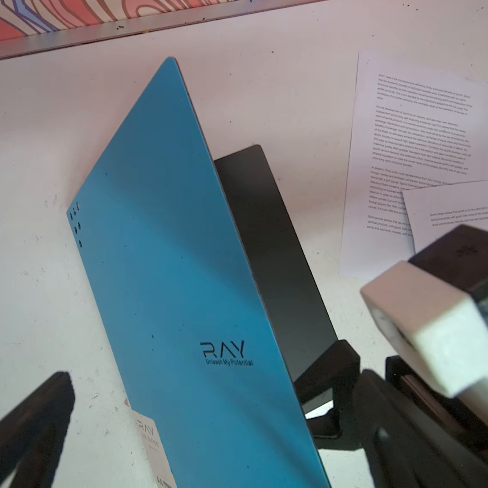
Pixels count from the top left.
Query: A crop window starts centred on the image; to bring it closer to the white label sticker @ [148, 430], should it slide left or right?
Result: Left.
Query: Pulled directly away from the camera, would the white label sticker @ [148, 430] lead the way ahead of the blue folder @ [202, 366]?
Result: Yes.
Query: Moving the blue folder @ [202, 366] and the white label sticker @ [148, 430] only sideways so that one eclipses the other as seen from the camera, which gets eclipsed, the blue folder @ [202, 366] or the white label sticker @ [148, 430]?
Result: The white label sticker.
